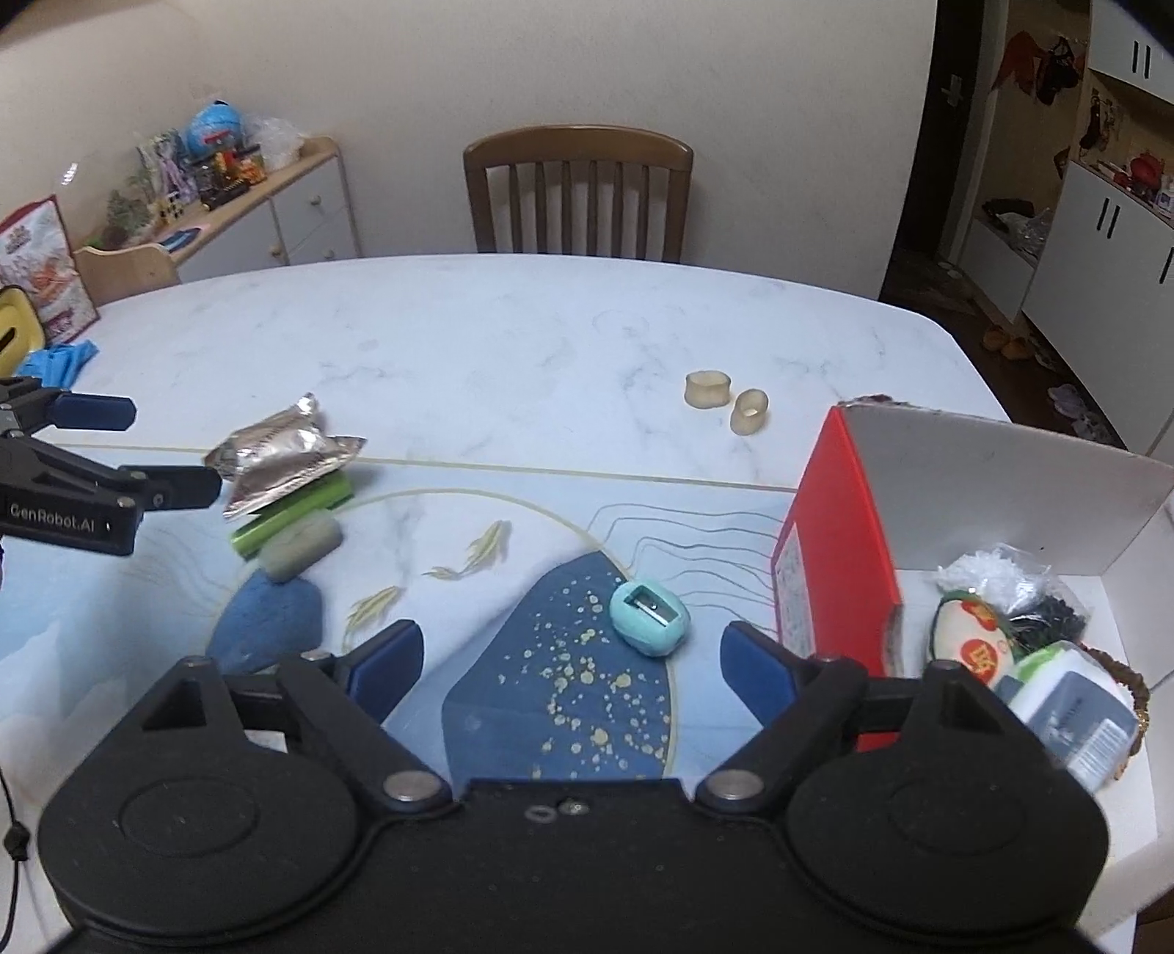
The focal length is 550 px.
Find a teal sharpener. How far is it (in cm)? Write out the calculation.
Position in the image: (650, 617)
Opposite edges: (612, 592), (682, 642)
Apparent size = sqrt((682 - 612)^2 + (642 - 592)^2) = 86 px
Physical size ≈ 4.0 cm
Depth = focal length * physical size / apparent size = 550 * 4.0 / 86 = 25.6 cm
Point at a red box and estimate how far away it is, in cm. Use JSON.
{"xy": [837, 551], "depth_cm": 18.8}
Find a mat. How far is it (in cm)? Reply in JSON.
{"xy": [558, 705], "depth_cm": 23.4}
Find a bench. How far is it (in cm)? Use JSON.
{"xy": [514, 338], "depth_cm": 42.3}
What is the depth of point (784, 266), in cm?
113.8
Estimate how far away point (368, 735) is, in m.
0.065
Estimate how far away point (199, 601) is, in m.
0.265
